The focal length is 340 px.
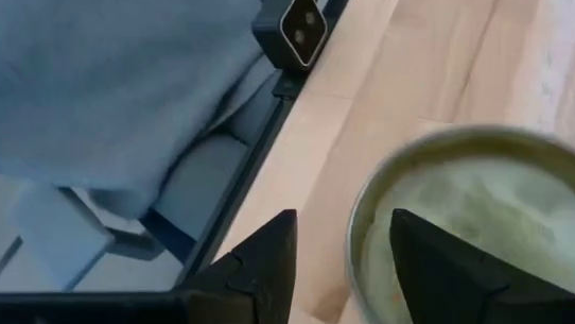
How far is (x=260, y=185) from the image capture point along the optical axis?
24.0cm

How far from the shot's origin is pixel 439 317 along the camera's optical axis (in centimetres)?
7.2

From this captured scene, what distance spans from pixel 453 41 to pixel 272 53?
0.423 ft

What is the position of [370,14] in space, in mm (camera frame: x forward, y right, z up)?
(270, 67, 118)

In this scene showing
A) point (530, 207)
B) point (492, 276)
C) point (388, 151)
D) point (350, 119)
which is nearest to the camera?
point (492, 276)

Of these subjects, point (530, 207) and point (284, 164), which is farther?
point (284, 164)

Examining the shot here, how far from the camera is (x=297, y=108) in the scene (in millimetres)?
257

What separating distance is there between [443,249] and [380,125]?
0.156 meters

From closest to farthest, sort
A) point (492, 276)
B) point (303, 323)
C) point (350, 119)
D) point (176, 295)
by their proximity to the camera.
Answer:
1. point (176, 295)
2. point (492, 276)
3. point (303, 323)
4. point (350, 119)

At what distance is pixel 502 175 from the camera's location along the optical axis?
0.452 feet

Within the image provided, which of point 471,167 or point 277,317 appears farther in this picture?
point 471,167

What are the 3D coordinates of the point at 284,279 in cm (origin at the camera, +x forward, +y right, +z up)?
(8.3, 0.0, -2.8)

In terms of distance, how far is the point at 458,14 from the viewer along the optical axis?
23.5 cm

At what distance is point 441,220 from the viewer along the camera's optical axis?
138 mm

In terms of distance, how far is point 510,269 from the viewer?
0.209 feet

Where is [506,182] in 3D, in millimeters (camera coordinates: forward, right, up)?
(137, 92, -8)

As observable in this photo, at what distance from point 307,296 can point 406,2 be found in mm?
225

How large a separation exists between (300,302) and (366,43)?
189 mm

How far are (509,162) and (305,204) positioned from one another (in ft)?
0.389

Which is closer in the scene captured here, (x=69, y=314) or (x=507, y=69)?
(x=69, y=314)

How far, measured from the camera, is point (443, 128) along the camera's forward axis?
20.0 cm

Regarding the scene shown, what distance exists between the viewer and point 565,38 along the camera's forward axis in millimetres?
194
